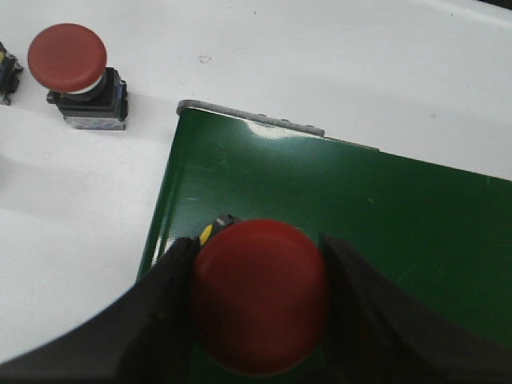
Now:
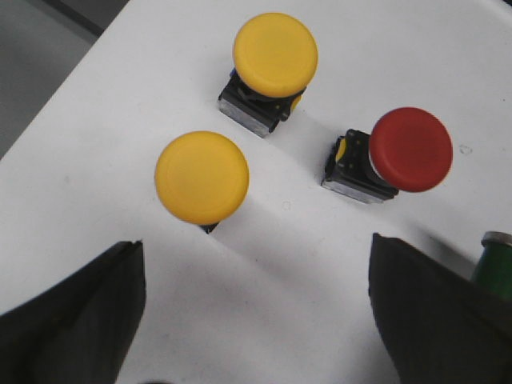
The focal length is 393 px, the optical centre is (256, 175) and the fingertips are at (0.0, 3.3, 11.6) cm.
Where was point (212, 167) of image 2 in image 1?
out of view
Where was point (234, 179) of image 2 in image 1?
out of view
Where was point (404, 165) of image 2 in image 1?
[56, 70]
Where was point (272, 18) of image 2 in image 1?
out of view
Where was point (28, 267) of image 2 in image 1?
out of view
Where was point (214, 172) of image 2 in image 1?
out of view
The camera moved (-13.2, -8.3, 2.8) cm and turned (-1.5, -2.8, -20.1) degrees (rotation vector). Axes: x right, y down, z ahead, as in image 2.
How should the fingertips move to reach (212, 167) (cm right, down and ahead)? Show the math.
In image 1: out of view, so can't triangulate
Depth by eye ≈ 16.0 cm
Right of the camera = (x - centre x) · depth / focal length = (212 - 256) · 16.0 / 393 = -1.8 cm
Down from the camera = (y - centre y) · depth / focal length = (167 - 175) · 16.0 / 393 = -0.3 cm
Offset = (right, down, depth) - fingertips = (-1.8, -0.3, 16.0) - (0.0, 3.3, 11.6) = (-1.8, -3.6, 4.4) cm
Between the fingers? no
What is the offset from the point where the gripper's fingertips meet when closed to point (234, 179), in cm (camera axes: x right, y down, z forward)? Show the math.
In image 1: out of view, so can't triangulate
Depth by eye ≈ 16.0 cm
Right of the camera = (x - centre x) · depth / focal length = (234 - 256) · 16.0 / 393 = -0.9 cm
Down from the camera = (y - centre y) · depth / focal length = (179 - 175) · 16.0 / 393 = 0.2 cm
Offset = (right, down, depth) - fingertips = (-0.9, 0.2, 16.0) - (0.0, 3.3, 11.6) = (-0.9, -3.1, 4.4) cm
Between the fingers? no
